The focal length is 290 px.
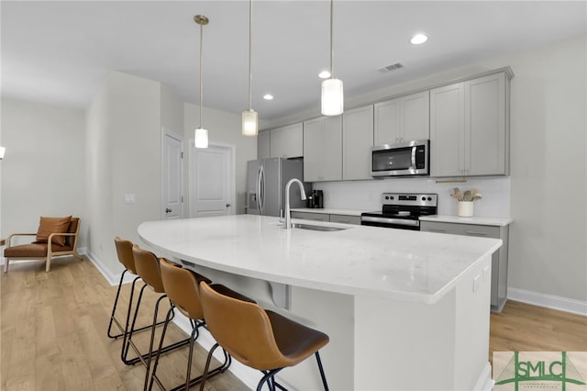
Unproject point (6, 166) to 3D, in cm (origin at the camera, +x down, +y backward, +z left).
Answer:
(-48, -484, 473)

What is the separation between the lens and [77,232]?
4844 mm

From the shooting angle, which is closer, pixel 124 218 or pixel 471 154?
pixel 471 154

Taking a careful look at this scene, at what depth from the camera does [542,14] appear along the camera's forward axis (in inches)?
98.0

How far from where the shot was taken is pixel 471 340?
1.52 m

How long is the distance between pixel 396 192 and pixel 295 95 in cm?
212

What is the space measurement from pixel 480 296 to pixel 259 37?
2.81 m

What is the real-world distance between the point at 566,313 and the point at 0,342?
5.02 m

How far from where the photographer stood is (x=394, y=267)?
1074 mm

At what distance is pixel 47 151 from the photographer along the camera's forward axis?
17.1 feet

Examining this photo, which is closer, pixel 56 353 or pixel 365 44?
pixel 56 353

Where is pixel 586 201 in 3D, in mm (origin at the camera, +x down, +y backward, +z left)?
(57, -2789, -2786)

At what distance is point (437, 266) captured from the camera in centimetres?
108

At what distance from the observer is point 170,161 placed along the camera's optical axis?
4.43 m

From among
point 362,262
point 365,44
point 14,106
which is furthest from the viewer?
point 14,106

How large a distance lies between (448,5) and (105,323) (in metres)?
4.05

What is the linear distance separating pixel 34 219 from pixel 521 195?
7224 millimetres

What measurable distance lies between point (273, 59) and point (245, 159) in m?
2.70

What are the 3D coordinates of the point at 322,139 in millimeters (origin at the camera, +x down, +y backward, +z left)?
(-908, -4723, -465)

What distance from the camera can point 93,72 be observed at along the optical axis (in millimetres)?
3760

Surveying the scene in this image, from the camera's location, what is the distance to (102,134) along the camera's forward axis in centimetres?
420

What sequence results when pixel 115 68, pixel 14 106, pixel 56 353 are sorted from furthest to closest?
pixel 14 106 → pixel 115 68 → pixel 56 353
